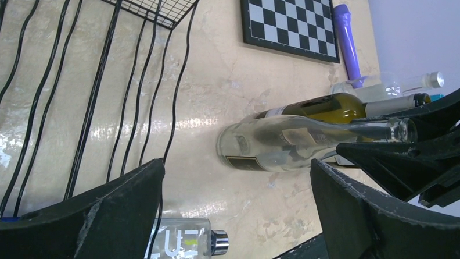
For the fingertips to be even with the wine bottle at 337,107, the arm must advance 16.6 centimetres.
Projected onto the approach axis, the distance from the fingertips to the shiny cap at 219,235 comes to 3.6 centimetres.
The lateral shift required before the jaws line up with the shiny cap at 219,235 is 3.5 centimetres left.
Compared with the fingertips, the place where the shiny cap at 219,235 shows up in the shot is lower.
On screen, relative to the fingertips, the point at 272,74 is higher.
